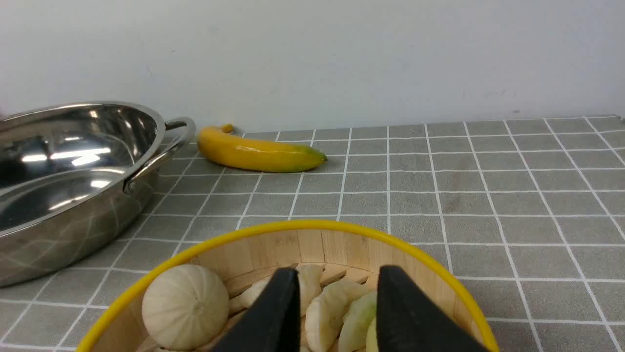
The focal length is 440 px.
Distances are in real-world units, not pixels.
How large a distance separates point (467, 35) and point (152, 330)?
0.452 metres

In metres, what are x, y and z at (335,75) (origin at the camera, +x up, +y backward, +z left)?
(0.138, -0.563, -0.018)

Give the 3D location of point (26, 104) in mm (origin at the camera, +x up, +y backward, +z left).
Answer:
(114, -634, 422)

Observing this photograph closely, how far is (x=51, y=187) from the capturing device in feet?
1.727

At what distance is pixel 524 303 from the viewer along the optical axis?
32.0 cm

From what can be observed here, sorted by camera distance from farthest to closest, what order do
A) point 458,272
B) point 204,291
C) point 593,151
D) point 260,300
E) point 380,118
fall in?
1. point 380,118
2. point 593,151
3. point 458,272
4. point 204,291
5. point 260,300

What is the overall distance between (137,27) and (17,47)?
0.580 ft

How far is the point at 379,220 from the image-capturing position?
0.419m

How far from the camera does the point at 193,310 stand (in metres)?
0.268

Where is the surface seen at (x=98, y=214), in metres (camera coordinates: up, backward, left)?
(-0.027, -0.386, 0.193)

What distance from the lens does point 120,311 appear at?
0.272 meters

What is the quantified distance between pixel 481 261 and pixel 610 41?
0.333 m

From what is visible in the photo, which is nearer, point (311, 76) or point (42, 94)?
point (311, 76)

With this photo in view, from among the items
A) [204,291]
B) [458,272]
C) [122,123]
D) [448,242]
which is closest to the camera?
[204,291]

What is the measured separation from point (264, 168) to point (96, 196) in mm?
186

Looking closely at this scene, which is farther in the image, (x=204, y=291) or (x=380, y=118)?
(x=380, y=118)

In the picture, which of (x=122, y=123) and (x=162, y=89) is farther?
(x=162, y=89)

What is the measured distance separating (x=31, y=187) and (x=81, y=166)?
60mm

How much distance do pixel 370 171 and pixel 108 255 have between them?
10.96 inches

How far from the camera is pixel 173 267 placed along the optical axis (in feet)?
0.956

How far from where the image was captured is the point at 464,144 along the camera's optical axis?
52.4cm

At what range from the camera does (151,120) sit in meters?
0.493

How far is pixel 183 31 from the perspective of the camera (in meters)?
0.552
